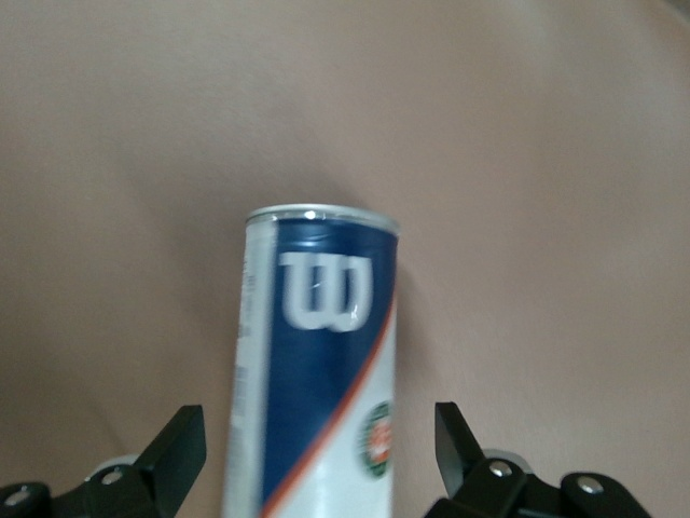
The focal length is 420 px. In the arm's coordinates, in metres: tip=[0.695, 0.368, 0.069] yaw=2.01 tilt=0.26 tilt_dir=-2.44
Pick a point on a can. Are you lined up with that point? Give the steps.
Can: pixel (315, 372)
Where the gripper would land: (320, 412)
Error right in the image ≈ 0.000 m
Error up in the image ≈ 0.017 m
Image right, in the arm's axes = (cos(yaw), sin(yaw)) = (cos(2.01), sin(2.01)) = (-0.425, 0.905)
Image up, in the arm's axes = (-sin(yaw), cos(yaw)) = (-0.905, -0.425)
Move = error right × image right + error up × image up = 0.000 × (-0.425, 0.905) + 0.017 × (-0.905, -0.425) = (-0.015, -0.007) m
Goal = tip + move = (0.695, 0.368) + (-0.015, -0.007) = (0.680, 0.361) m
Distance to move = √((-0.015)² + (-0.007)²) = 0.017 m
Lined up (within 0.02 m)? 0.017 < 0.02, so yes
